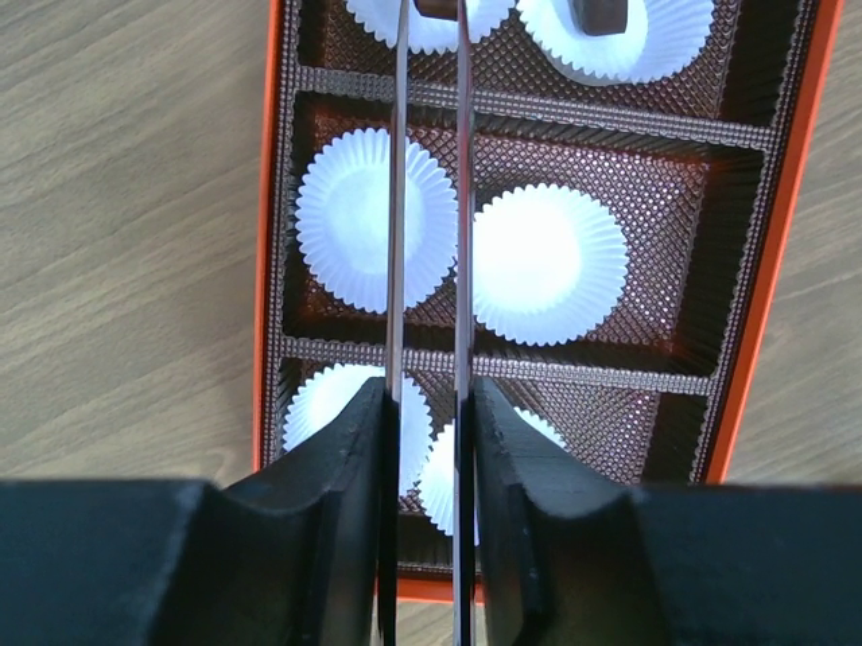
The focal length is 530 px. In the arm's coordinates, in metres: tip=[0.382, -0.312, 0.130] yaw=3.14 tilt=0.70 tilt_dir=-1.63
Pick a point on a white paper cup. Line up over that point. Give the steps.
White paper cup: at (342, 205)
Where the gripper would land: (423, 337)
Error right in the picture ≈ -0.032 m
Error up in the picture ≈ 0.055 m
Picture right, in the arm's axes = (cos(yaw), sin(yaw)) = (cos(3.14), sin(3.14)) = (-1.000, 0.002)
Picture up, in the arm's axes = (-sin(yaw), cos(yaw)) = (-0.002, -1.000)
Move = error right × picture right + error up × picture up = -0.032 × (-1.000, 0.002) + 0.055 × (-0.002, -1.000) = (0.032, -0.055) m
Target = tip + move = (0.382, -0.312) + (0.032, -0.055) = (0.414, -0.367) m
Length of the move = √(0.032² + (-0.055)²) = 0.064 m
Lined up before the move (within 0.02 m)? 0.064 ≥ 0.02, so no
